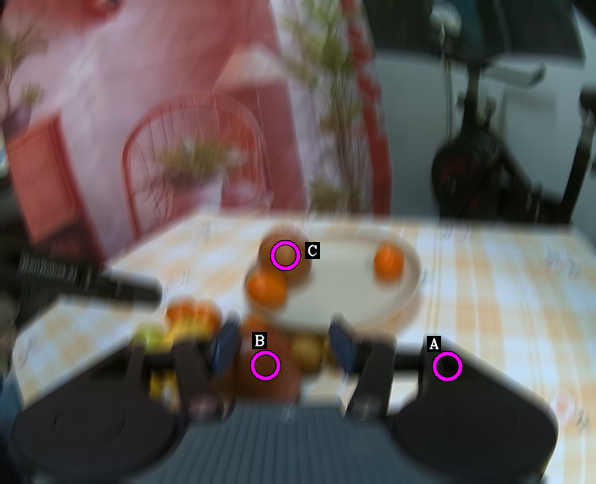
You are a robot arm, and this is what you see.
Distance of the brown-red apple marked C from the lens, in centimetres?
around 30.2 centimetres
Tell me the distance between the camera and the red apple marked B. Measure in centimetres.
around 13.1 centimetres
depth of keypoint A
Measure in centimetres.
around 7.3 centimetres
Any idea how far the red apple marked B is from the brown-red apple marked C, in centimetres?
around 18.0 centimetres
